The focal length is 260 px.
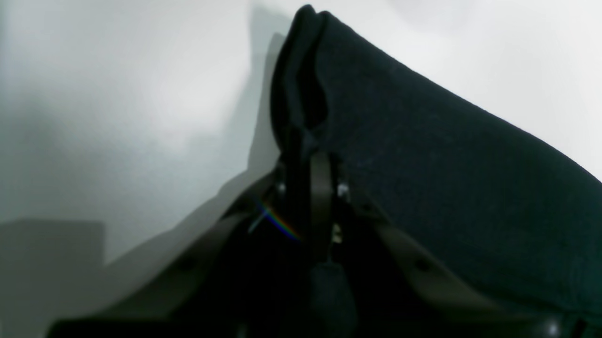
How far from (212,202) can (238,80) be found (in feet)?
0.207

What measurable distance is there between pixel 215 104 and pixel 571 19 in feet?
0.946

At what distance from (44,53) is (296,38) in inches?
4.58

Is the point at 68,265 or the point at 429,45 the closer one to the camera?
the point at 68,265

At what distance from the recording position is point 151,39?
0.124m

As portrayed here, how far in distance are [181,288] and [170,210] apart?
0.071m

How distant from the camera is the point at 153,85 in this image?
0.397 ft

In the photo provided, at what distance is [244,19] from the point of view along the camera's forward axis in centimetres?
13.6

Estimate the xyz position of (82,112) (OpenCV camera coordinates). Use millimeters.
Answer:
(-101, -27, 114)

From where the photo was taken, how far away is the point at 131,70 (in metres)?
0.120

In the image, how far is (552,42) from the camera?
0.195m

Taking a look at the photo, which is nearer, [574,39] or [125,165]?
[125,165]

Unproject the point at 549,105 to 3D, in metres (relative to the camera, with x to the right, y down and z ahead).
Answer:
(0.179, -0.049, 0.186)

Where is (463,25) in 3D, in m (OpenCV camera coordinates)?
(0.111, -0.103, 0.178)

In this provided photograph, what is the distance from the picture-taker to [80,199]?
0.110 meters

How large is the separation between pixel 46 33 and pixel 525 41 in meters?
0.296

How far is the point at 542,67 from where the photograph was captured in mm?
189

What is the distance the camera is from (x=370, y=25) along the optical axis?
160 millimetres

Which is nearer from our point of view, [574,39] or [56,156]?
[56,156]

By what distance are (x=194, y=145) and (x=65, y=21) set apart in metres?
0.084

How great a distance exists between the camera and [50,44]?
0.115 meters
